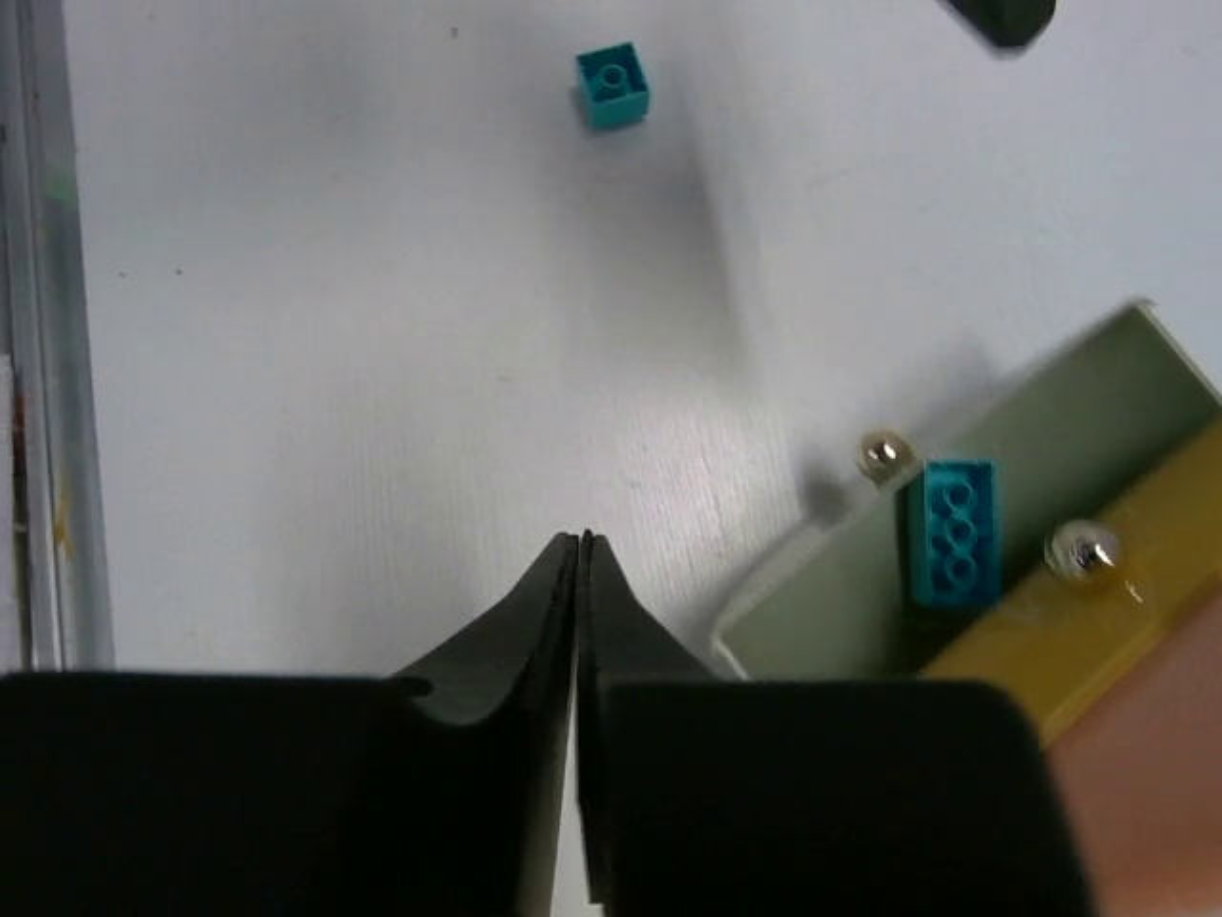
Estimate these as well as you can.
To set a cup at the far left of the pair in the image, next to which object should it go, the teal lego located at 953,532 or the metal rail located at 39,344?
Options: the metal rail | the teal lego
the metal rail
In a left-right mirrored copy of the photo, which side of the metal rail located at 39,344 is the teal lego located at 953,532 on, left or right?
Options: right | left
left
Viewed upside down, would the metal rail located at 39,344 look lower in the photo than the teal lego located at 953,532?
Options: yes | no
yes
